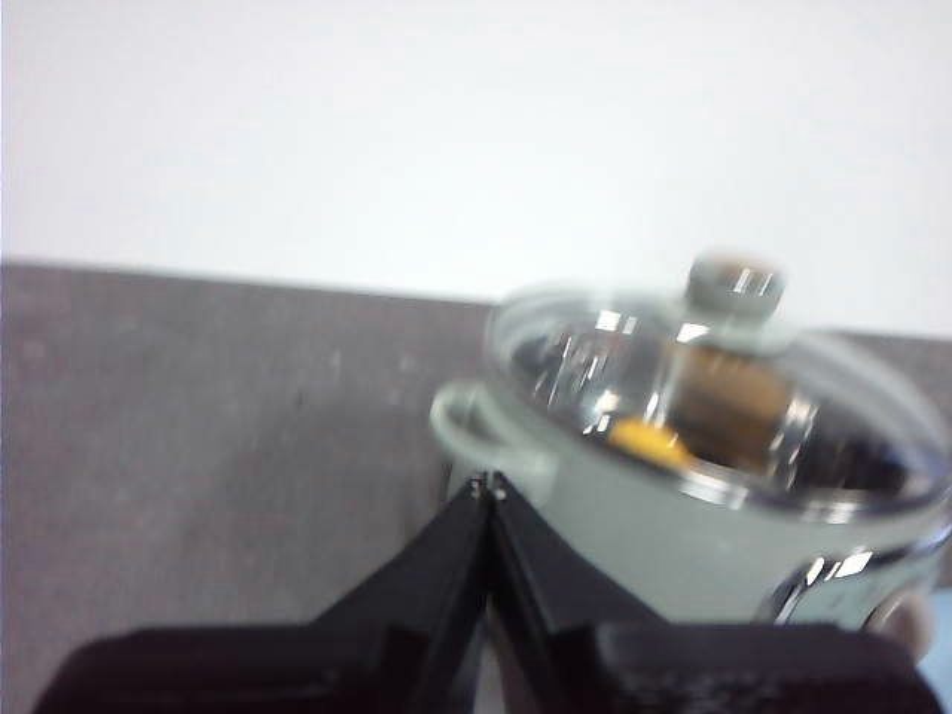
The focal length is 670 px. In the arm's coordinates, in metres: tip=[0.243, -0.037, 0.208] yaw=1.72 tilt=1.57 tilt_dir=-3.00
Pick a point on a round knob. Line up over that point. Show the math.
Round knob: pixel (735, 281)
Going straight down, the gripper lands: below the picture
Error right in the picture: about 0.121 m
Error up in the picture: about 0.205 m
Picture right, in the arm's axes = (cos(yaw), sin(yaw)) = (cos(1.72), sin(1.72)) = (-0.149, 0.989)
Picture up, in the arm's axes = (-sin(yaw), cos(yaw)) = (-0.989, -0.149)
Move = error right * picture right + error up * picture up = 0.121 * (-0.149, 0.989) + 0.205 * (-0.989, -0.149) = (-0.221, 0.089) m
Goal = tip + move = (0.243, -0.037) + (-0.221, 0.089) = (0.022, 0.052) m
Distance to move = sqrt((-0.221)^2 + 0.089^2) = 0.238 m
Lined up before moving (within 0.02 m)? 0.238 >= 0.02, so no
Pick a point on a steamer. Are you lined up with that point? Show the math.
Steamer: pixel (701, 534)
Going straight down, the gripper lands: below the picture
Error right in the picture: about 0.096 m
Error up in the picture: about 0.106 m
Picture right, in the arm's axes = (cos(yaw), sin(yaw)) = (cos(1.72), sin(1.72)) = (-0.149, 0.989)
Picture up, in the arm's axes = (-sin(yaw), cos(yaw)) = (-0.989, -0.149)
Move = error right * picture right + error up * picture up = 0.096 * (-0.149, 0.989) + 0.106 * (-0.989, -0.149) = (-0.119, 0.079) m
Goal = tip + move = (0.243, -0.037) + (-0.119, 0.079) = (0.124, 0.042) m
Distance to move = sqrt((-0.119)^2 + 0.079^2) = 0.143 m
Lined up (within 0.02 m)? 0.143 >= 0.02, so no
